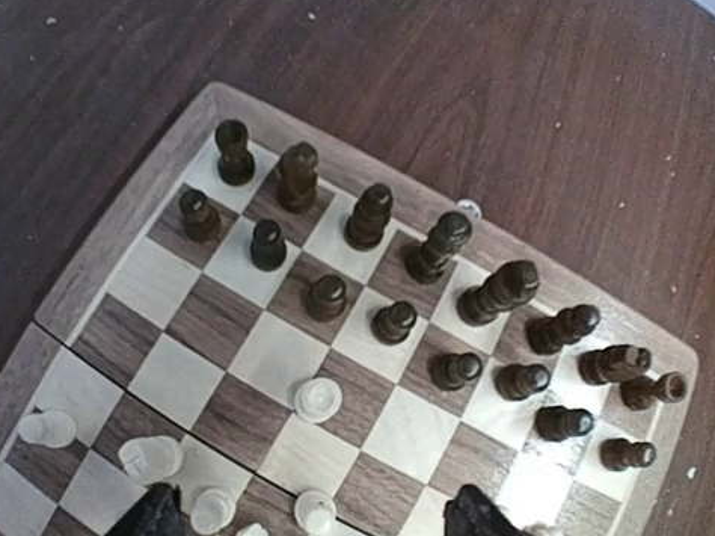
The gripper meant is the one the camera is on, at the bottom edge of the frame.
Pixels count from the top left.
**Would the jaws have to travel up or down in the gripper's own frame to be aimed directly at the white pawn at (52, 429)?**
down

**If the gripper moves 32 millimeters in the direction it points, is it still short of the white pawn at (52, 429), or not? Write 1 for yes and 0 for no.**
1

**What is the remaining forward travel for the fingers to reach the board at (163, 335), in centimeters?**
about 10.3 centimeters

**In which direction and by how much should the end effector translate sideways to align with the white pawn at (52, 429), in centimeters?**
left: 10.5 centimeters

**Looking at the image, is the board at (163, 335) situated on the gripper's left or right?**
left

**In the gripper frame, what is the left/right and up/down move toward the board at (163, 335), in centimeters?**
left: 6.1 centimeters, down: 2.7 centimeters

